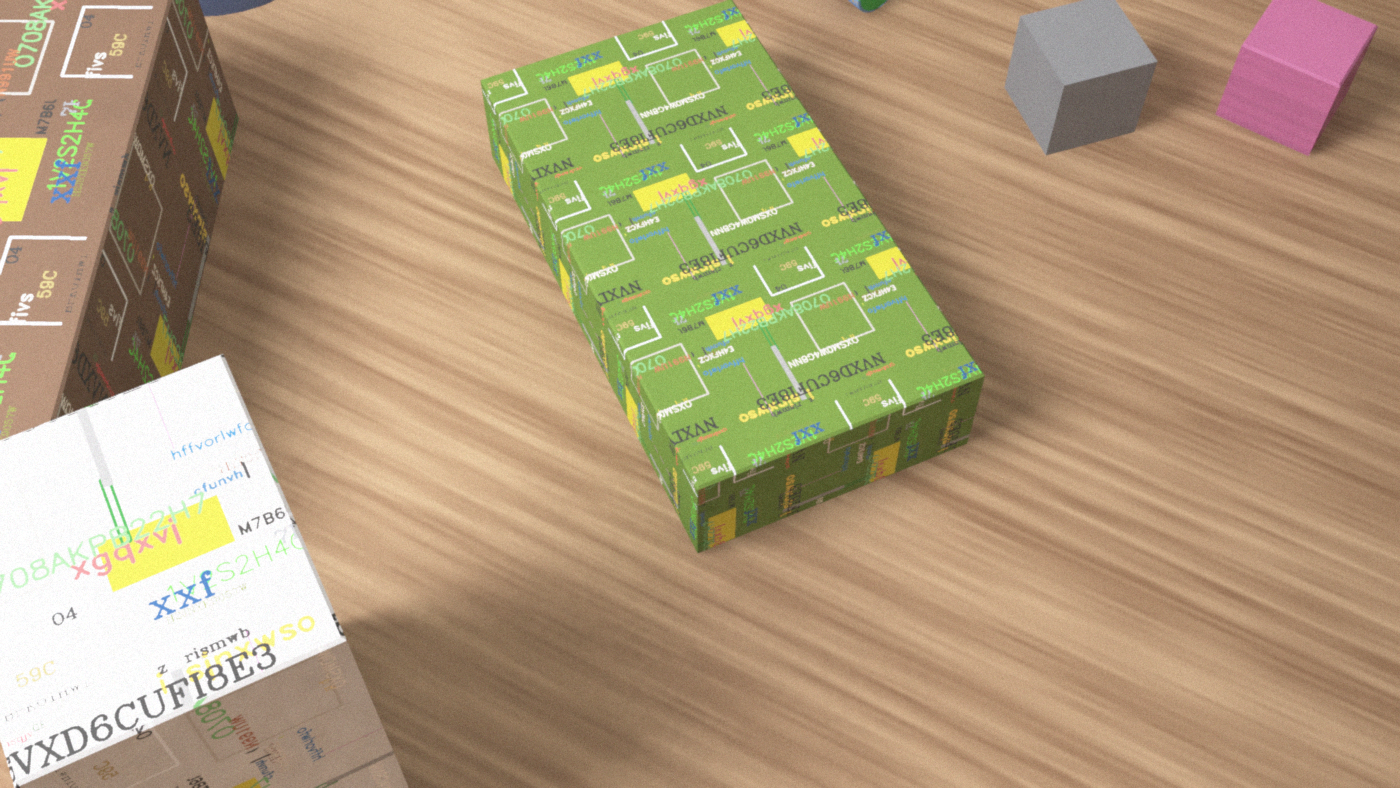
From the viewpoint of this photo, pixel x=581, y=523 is 479 mm away.
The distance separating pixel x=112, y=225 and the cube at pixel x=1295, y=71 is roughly 372 mm.
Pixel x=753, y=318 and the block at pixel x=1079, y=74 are 149 mm apart.
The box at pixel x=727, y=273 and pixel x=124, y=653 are 224 mm apart.
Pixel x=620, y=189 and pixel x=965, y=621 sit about 166 mm from each other.
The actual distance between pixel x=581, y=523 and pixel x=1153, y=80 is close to 265 mm.
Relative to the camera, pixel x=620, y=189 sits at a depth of 500 mm.
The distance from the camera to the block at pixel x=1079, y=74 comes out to 533 mm.
